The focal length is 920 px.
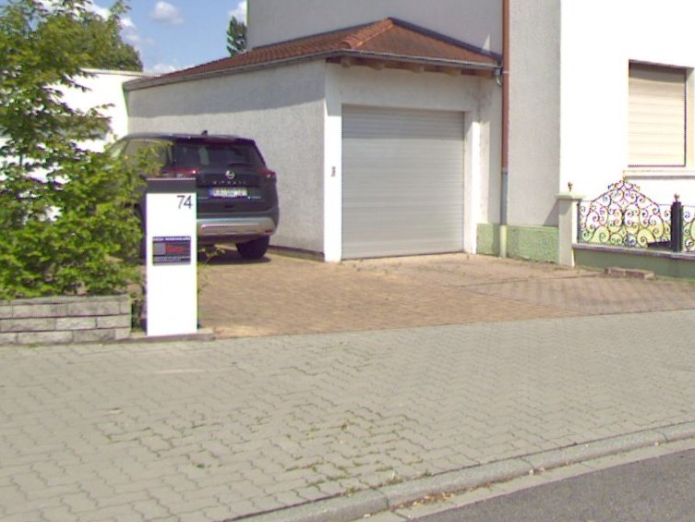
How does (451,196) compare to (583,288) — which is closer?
(583,288)

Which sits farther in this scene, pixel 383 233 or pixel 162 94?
pixel 162 94

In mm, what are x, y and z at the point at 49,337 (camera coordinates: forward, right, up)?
(6983, -2140, -518)

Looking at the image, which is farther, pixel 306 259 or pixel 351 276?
pixel 306 259

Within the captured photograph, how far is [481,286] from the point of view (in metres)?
10.2

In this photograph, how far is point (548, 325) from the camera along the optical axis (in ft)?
26.0

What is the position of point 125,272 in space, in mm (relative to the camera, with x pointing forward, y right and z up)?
(7133, -1643, -69)

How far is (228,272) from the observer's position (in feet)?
37.4

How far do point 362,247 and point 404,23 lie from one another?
438 cm

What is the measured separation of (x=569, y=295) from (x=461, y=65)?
465 centimetres

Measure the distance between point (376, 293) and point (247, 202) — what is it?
3.08 metres

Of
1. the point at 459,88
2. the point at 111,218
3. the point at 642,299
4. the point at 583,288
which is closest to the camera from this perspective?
the point at 111,218

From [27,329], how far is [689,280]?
24.5 ft

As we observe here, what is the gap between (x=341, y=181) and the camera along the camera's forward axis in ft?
41.6

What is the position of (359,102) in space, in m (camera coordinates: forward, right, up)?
(12.69, 0.17, 2.13)

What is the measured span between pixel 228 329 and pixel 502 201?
689 cm

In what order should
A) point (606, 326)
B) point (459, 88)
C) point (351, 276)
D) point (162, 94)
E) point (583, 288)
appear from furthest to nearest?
point (162, 94), point (459, 88), point (351, 276), point (583, 288), point (606, 326)

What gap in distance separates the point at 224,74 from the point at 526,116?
5.00m

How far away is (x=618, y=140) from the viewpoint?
43.2 ft

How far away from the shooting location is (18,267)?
7.02 m

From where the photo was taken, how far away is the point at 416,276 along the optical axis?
1103 cm

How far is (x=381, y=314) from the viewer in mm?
8531

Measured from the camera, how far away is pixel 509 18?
13.1 m
